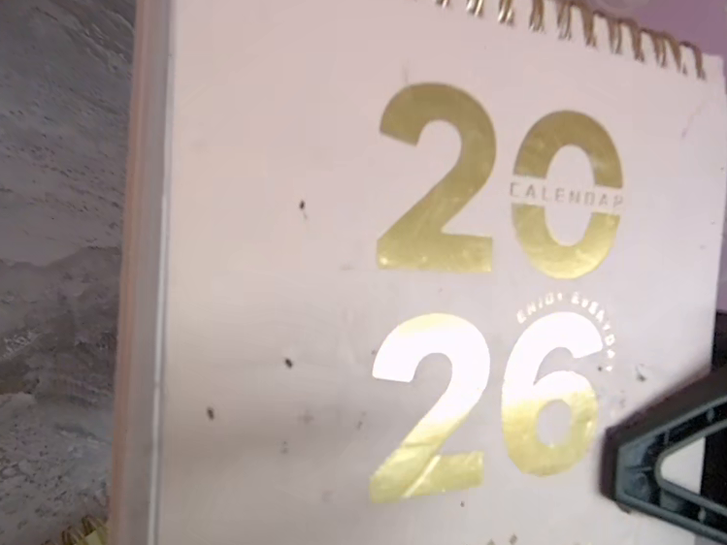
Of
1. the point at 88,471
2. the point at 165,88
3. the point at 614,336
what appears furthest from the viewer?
the point at 88,471

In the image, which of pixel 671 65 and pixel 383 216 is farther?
pixel 671 65

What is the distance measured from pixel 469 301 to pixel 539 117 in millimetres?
42

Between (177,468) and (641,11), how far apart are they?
0.646 meters

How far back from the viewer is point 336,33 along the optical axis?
4.76 inches

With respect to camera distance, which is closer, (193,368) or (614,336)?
(193,368)

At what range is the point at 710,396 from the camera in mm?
166

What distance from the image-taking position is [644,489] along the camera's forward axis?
0.163 m

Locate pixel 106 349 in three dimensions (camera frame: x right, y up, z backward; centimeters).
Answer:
(-10.7, -3.1, -27.9)

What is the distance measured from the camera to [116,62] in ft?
1.119

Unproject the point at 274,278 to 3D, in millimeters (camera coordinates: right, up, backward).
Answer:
(-15, -1, -116)

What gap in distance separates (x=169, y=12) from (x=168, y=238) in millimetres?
34

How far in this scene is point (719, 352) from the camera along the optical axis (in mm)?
193

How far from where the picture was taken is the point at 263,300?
114 millimetres

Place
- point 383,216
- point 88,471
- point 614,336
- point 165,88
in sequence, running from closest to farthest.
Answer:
point 165,88, point 383,216, point 614,336, point 88,471

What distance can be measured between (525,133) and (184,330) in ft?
0.270

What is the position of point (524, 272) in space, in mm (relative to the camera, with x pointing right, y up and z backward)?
(36, 0, -144)

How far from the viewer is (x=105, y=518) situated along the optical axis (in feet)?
0.823

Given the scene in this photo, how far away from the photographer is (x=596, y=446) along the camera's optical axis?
0.521 feet

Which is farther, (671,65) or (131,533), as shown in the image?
(671,65)

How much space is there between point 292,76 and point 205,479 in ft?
0.218

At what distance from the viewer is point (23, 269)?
0.872ft

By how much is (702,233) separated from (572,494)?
75 mm
